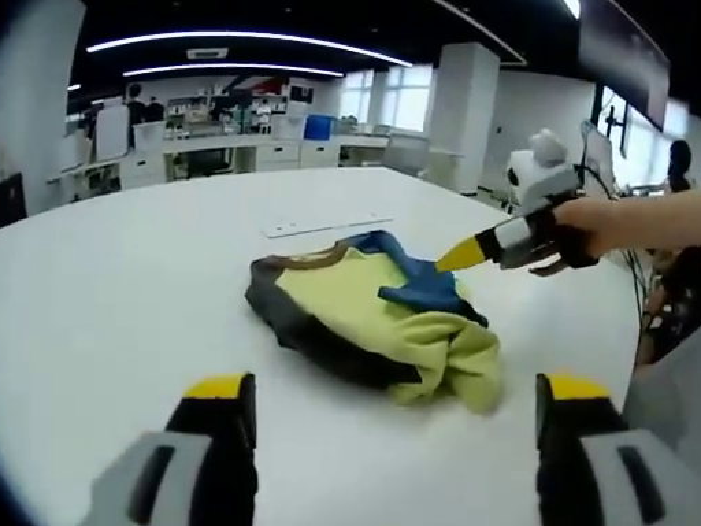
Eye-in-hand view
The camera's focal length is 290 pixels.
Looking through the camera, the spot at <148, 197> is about seventy-two centimetres away.
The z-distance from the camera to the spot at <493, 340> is twenty-five centimetres.
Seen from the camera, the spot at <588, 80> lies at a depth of two hundred eighty-two centimetres.
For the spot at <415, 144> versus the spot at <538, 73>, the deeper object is the spot at <538, 73>.
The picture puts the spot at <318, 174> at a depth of one hundred four centimetres.
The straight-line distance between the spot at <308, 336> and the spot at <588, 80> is five hundred sixty-one centimetres.
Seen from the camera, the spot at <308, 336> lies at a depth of twenty-five centimetres.
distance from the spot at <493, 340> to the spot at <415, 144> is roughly two hundred seventy-four centimetres
